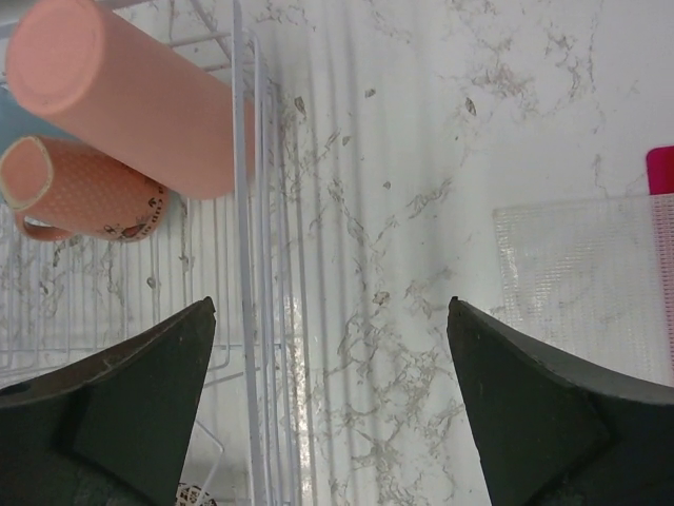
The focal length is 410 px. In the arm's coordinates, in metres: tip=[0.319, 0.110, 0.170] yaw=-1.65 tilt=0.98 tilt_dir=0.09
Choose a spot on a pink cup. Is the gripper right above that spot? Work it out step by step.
Pink cup: pixel (85, 71)
Where the gripper would land: (384, 302)
Gap right in the picture: about -0.111 m
Gap up in the picture: about 0.106 m
Picture right, in the arm's axes = (cos(yaw), sin(yaw)) = (cos(-1.65), sin(-1.65)) = (-0.079, -0.997)
Picture up, in the arm's axes = (-sin(yaw), cos(yaw)) = (0.997, -0.079)
Move = gap right * picture right + gap up * picture up = -0.111 * (-0.079, -0.997) + 0.106 * (0.997, -0.079) = (0.114, 0.102) m
Target = tip + move = (0.319, 0.110) + (0.114, 0.102) = (0.433, 0.212) m
Length of the move = sqrt(0.114^2 + 0.102^2) = 0.153 m
Lined up (within 0.02 m)? 0.153 >= 0.02, so no
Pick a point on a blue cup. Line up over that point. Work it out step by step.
Blue cup: pixel (19, 123)
Where the gripper would land: (384, 302)
Gap right in the picture: about -0.237 m
Gap up in the picture: about 0.124 m
Picture right, in the arm's axes = (cos(yaw), sin(yaw)) = (cos(-1.65), sin(-1.65)) = (-0.079, -0.997)
Picture up, in the arm's axes = (-sin(yaw), cos(yaw)) = (0.997, -0.079)
Move = gap right * picture right + gap up * picture up = -0.237 * (-0.079, -0.997) + 0.124 * (0.997, -0.079) = (0.142, 0.226) m
Target = tip + move = (0.319, 0.110) + (0.142, 0.226) = (0.461, 0.336) m
Length of the move = sqrt(0.142^2 + 0.226^2) = 0.267 m
Lined up before moving (within 0.02 m)? 0.267 >= 0.02, so no
